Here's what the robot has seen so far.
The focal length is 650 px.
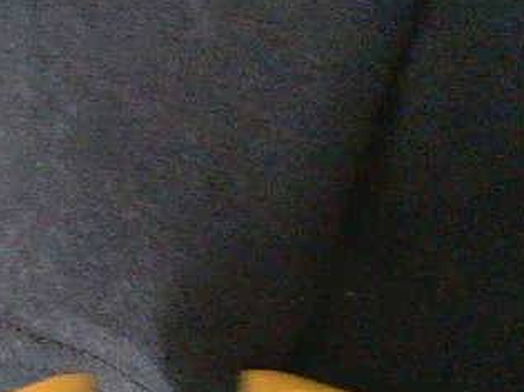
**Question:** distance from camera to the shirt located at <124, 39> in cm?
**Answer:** 8.2cm.

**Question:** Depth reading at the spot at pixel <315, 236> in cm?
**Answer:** 8.5cm.

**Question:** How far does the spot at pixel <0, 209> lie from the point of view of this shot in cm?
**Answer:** 10.1cm.

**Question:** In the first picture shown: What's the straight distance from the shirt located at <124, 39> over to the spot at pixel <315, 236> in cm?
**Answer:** 3.5cm.

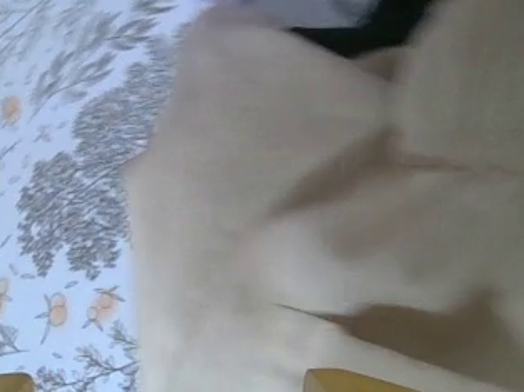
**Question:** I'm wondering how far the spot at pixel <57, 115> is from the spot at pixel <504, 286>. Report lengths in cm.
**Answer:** 24.8cm.

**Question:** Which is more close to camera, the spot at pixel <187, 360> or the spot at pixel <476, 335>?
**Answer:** The spot at pixel <476, 335>.

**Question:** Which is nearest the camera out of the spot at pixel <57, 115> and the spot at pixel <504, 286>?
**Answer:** The spot at pixel <504, 286>.

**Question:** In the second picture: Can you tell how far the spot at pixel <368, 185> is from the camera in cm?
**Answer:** 16.2cm.

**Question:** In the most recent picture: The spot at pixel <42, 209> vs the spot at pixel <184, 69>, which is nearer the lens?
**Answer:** The spot at pixel <184, 69>.

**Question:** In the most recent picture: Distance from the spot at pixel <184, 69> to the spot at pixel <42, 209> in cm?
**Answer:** 14.4cm.

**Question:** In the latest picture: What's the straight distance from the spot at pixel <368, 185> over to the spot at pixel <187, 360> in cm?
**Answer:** 6.5cm.

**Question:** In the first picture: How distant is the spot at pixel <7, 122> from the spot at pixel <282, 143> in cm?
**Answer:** 4.3cm.

